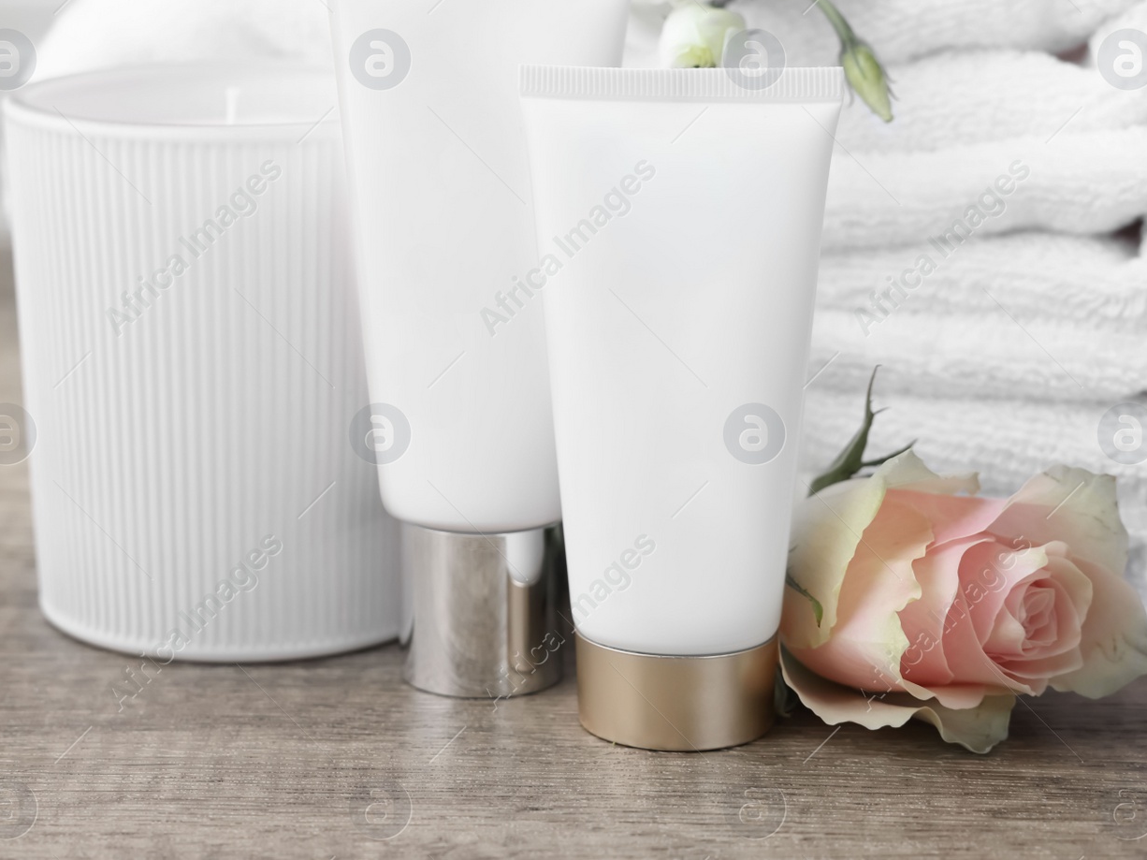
To grasp the pink rose located at (x=957, y=598), what opening width is needed in mm? A rough figure will do.

About 58 mm.

What does the ribbed white candle holder located at (x=194, y=363) measure lengthwise in mm? A rough figure will do.

I make the ribbed white candle holder located at (x=194, y=363) about 108 mm.

Depth reading at the silver tube cap located at (x=482, y=612) in mm? A rough figure will do.

Around 393 mm.

how wide would u say the silver tube cap located at (x=482, y=612) is
(in mm) A rough figure will do.

About 28 mm, judging by the image.

